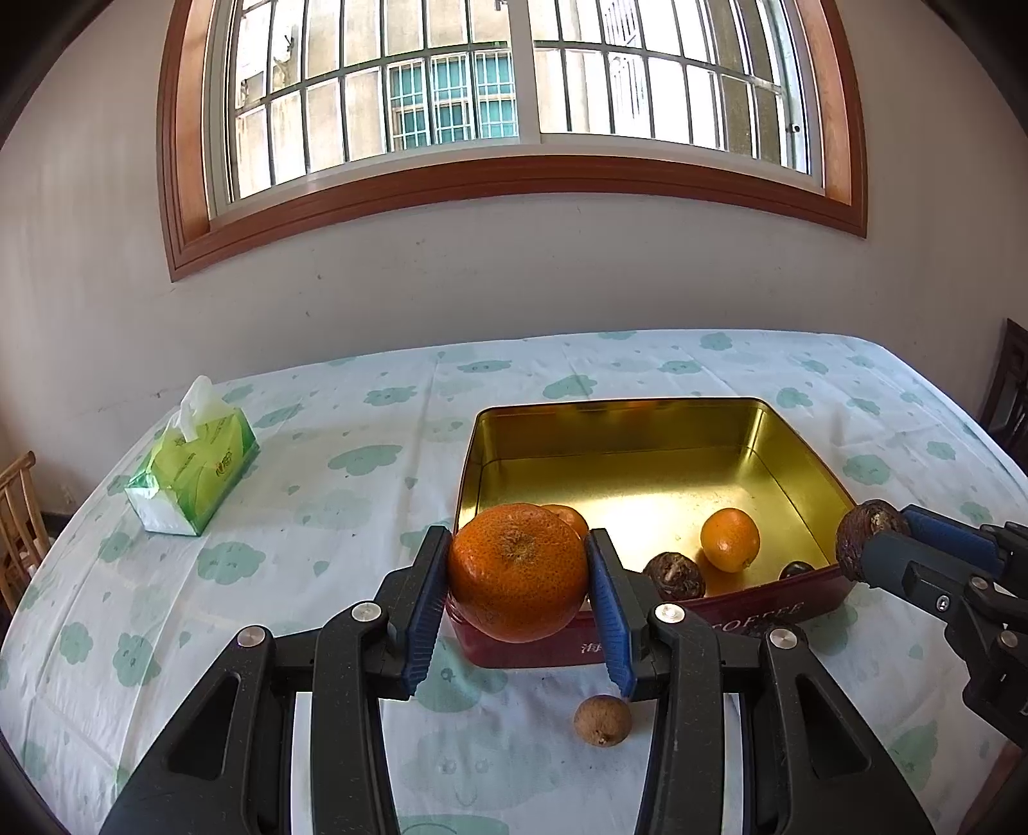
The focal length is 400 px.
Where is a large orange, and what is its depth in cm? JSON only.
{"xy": [519, 572], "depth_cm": 9.8}
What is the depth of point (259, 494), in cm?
30.1
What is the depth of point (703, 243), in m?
0.610
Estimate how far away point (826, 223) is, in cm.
56.3
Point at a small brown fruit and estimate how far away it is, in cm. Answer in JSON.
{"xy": [601, 717], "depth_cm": 13.1}
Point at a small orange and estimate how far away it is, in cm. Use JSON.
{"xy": [730, 537], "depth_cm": 19.8}
